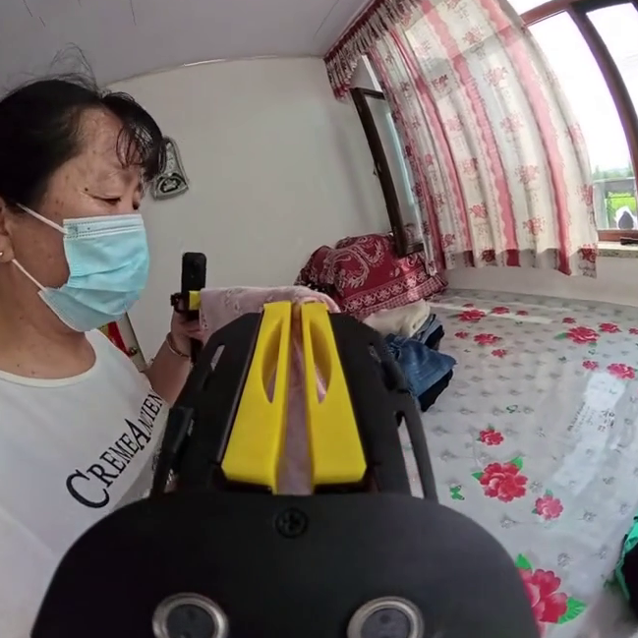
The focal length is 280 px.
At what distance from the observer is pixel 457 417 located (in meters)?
0.93

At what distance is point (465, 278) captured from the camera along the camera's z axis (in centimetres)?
214.0

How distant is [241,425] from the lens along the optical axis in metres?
0.07

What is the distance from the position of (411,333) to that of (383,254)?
1.05 metres

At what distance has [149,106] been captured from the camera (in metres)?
1.64

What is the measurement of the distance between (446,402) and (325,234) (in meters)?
1.88

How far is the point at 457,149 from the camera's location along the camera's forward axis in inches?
66.51

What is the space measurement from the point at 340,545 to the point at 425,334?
1378 mm

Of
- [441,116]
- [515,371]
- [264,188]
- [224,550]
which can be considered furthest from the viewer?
[264,188]

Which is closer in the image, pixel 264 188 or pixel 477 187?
pixel 477 187

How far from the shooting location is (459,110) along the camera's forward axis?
1499mm

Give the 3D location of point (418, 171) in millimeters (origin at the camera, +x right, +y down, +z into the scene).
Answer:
(858, -1197, 2048)

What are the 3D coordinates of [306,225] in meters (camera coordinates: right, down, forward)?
(-0.101, -0.836, 2.400)

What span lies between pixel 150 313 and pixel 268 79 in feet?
8.08

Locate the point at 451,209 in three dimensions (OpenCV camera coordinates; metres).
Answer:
(1.055, -0.826, 1.951)

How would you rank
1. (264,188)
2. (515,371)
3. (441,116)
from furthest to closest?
(264,188) → (441,116) → (515,371)

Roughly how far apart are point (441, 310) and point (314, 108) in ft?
7.17

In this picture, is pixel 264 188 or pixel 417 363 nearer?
pixel 417 363

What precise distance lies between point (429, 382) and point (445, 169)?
5.523 feet

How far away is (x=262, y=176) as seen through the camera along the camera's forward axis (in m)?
2.17

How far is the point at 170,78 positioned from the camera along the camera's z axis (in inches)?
65.63

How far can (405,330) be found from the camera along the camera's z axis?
1.31 meters

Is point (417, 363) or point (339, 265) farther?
point (339, 265)
